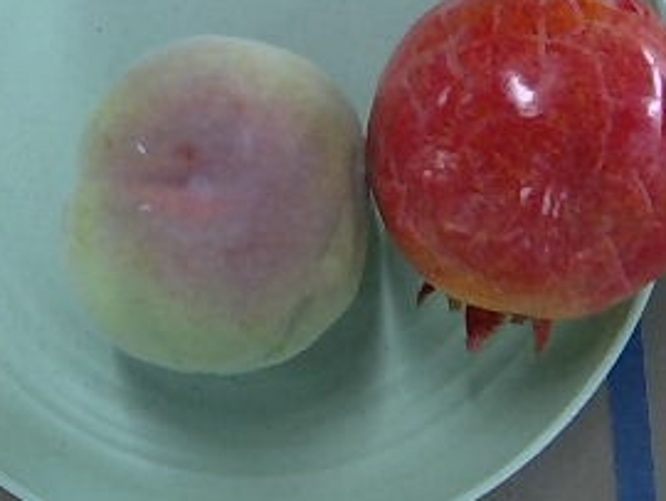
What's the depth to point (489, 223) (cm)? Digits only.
24.7
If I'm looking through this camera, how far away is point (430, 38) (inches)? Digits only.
10.1
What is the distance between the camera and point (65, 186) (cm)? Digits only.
32.3
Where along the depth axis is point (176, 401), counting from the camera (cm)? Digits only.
32.4
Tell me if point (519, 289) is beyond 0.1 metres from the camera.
Yes
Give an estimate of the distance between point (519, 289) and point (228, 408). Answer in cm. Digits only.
10.3
